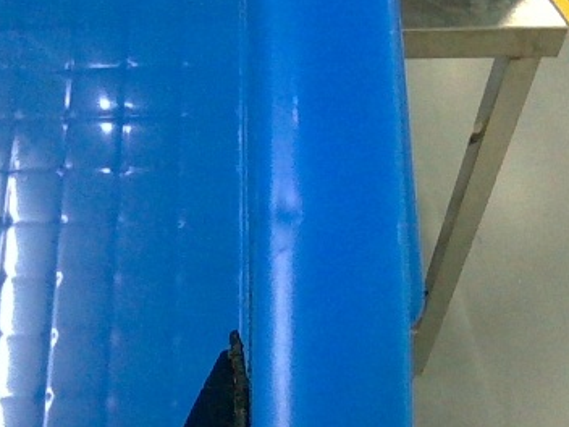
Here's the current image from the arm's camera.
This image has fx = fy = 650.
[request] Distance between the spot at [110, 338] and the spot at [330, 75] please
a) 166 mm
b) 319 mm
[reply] a) 166 mm
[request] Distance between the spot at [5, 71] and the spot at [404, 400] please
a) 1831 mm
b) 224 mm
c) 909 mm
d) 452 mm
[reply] b) 224 mm
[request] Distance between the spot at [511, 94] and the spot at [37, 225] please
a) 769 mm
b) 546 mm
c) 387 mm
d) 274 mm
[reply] a) 769 mm
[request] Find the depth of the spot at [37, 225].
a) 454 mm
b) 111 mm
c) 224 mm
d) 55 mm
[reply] c) 224 mm
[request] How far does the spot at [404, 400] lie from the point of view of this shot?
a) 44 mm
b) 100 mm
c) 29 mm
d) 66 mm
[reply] d) 66 mm
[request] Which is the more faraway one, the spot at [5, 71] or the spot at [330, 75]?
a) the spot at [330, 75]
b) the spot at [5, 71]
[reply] b) the spot at [5, 71]
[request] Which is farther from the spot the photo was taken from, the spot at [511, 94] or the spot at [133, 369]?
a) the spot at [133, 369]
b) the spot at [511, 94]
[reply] b) the spot at [511, 94]
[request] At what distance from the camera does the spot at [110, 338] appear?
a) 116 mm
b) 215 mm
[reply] b) 215 mm
